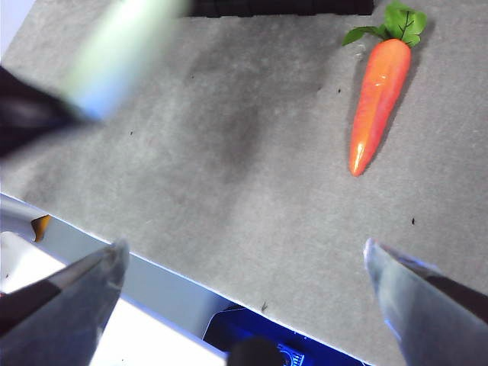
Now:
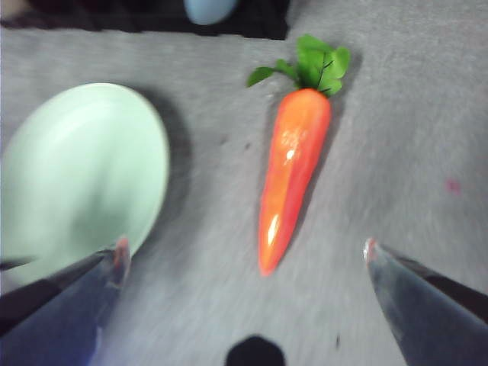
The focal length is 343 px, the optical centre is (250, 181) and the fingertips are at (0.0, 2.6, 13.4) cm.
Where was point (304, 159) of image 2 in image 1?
[390, 89]
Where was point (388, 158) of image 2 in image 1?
[456, 93]
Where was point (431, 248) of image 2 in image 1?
out of view
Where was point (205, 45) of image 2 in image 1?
[305, 22]
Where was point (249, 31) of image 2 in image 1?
[343, 6]
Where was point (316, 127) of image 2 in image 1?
[400, 66]
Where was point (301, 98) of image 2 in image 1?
[388, 45]
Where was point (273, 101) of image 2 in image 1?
[361, 57]
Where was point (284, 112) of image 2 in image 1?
[373, 56]
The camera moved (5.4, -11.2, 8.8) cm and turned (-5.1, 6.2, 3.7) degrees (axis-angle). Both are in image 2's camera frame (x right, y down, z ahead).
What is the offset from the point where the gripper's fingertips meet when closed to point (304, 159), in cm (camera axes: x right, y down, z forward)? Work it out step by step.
Same point in image 1: (390, 89)
Lens distortion: small
Corrected for the turn = (390, 89) rotated by (5.1, -6.2, -3.7) degrees = (345, 52)
Shift in y = 52 - 159 = -107 px
Pixels from centre = 52 - 181 = -129 px
Depth = (focal length × move down - pixels from centre × move ahead) / shift = (343 × (-11.2) - (-129) × 8.8) / (-107) = (-3841.6 - (-1135.2)) / (-107) = -2706.4 / (-107) = 25.3 cm
Right of the camera = (x - centre x) × depth / focal length = (304 - 250) × 25.3 / 343 = 4.0 cm
Down from the camera = (y - centre y) × depth / focal length = (159 - 181) × 25.3 / 343 = -1.6 cm
Offset = (right, down, depth) - fingertips = (4.0, -1.6, 25.3) - (0.0, 2.6, 13.4) = (4.0, -4.2, 11.9) cm
Would the fingertips close on that exact spot? no
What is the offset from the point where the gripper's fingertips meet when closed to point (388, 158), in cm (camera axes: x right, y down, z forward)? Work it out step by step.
Same point in image 1: (456, 93)
Lens distortion: small
Corrected for the turn = (456, 93) rotated by (5.1, -6.2, -3.7) degrees = (407, 54)
Shift in y = 54 - 158 = -104 px
Pixels from centre = 54 - 181 = -127 px
Depth = (focal length × move down - pixels from centre × move ahead) / shift = (343 × (-11.2) - (-127) × 8.8) / (-104) = (-3841.6 - (-1117.6)) / (-104) = -2724 / (-104) = 26.2 cm
Right of the camera = (x - centre x) × depth / focal length = (388 - 250) × 26.2 / 343 = 10.5 cm
Down from the camera = (y - centre y) × depth / focal length = (158 - 181) × 26.2 / 343 = -1.8 cm
Offset = (right, down, depth) - fingertips = (10.5, -1.8, 26.2) - (0.0, 2.6, 13.4) = (10.5, -4.4, 12.8) cm
Would the fingertips close on that exact spot? no
